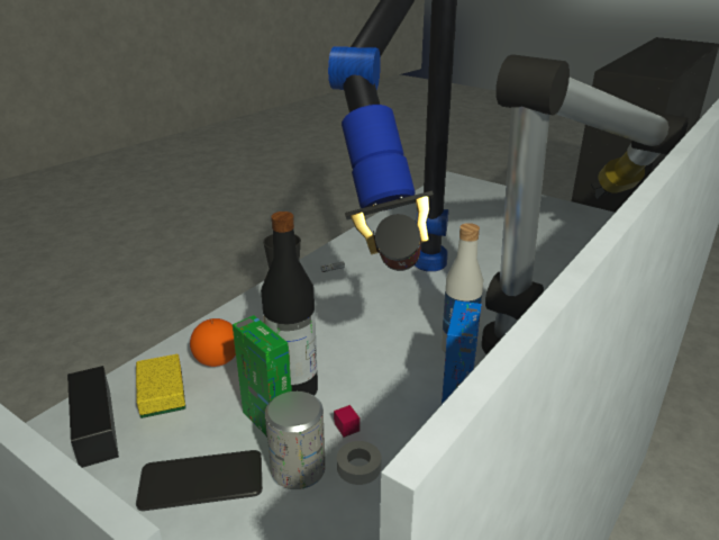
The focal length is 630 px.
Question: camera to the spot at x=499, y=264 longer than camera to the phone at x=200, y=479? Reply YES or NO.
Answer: YES.

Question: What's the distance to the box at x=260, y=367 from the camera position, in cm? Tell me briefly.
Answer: 84.1 centimeters.

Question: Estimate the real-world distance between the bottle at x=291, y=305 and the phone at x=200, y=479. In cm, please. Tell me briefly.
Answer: Somewhere around 25.9 centimeters.

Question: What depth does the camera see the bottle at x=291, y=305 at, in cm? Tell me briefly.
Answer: Roughly 87.6 centimeters.

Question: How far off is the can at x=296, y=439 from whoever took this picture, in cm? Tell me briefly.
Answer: Looks like 77.6 centimeters.

